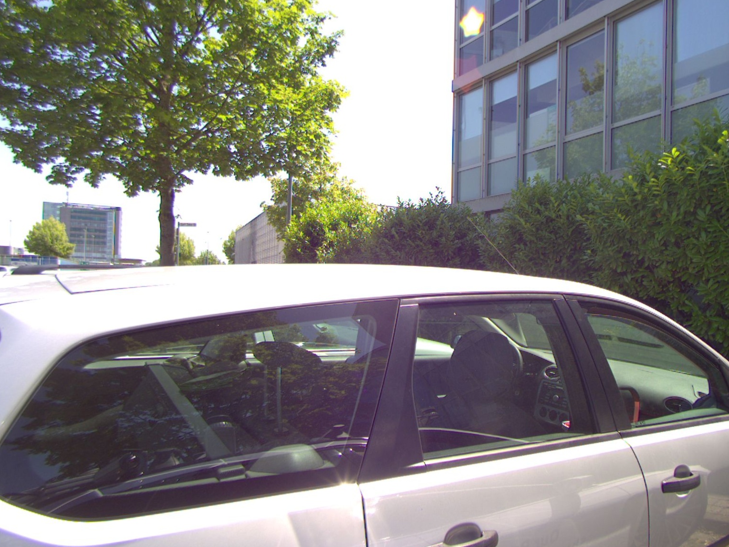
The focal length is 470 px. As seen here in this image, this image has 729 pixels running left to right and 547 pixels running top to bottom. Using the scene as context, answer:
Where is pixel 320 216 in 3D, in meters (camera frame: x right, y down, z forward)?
(-1.23, -1.54, 13.30)

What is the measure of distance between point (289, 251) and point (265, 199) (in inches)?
282

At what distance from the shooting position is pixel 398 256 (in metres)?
9.08

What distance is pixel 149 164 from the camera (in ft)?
34.2

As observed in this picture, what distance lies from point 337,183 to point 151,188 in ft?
37.5

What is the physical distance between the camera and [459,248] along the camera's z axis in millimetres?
8989

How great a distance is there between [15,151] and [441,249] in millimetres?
8163

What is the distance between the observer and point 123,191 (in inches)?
454

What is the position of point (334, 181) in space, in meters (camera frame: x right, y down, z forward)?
(-1.18, -3.55, 18.93)

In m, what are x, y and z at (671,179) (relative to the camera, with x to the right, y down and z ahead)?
(3.25, -0.95, 4.83)

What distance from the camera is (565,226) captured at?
6.83 meters

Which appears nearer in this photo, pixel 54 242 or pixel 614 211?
pixel 614 211

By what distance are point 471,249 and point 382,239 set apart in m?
1.87

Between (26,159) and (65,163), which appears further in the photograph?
(65,163)

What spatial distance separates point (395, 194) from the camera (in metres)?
10.0

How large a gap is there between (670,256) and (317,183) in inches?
629

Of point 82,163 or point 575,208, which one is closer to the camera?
point 575,208

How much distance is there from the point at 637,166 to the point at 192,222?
16096 mm

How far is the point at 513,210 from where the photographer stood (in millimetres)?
7919

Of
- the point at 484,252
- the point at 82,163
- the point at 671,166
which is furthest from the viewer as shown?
the point at 82,163

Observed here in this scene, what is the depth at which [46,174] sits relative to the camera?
9934 millimetres

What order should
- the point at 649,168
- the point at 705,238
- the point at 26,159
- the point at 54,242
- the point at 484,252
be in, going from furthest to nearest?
the point at 54,242 → the point at 26,159 → the point at 484,252 → the point at 649,168 → the point at 705,238

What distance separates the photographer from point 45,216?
76551 millimetres
